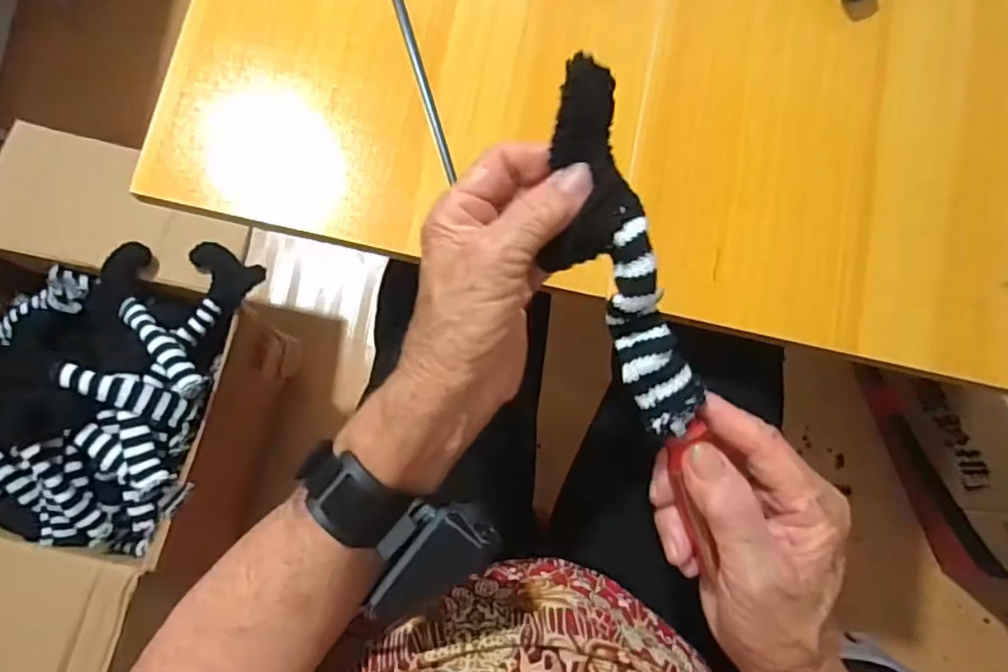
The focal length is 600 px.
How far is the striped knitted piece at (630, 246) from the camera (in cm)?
26.3
